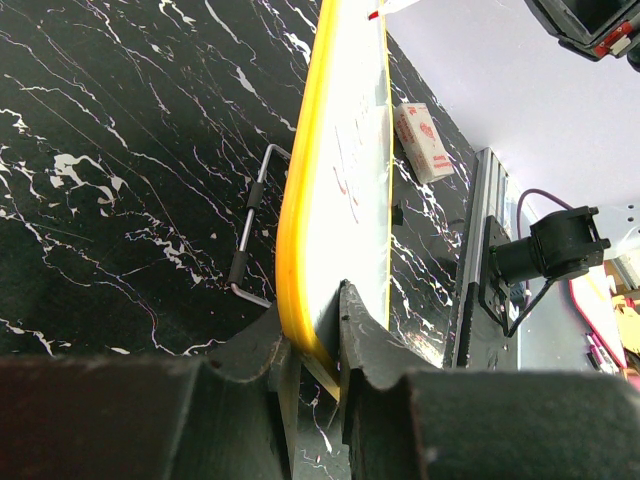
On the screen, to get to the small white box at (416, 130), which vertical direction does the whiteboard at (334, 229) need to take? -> up
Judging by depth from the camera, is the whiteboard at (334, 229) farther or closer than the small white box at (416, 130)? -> closer
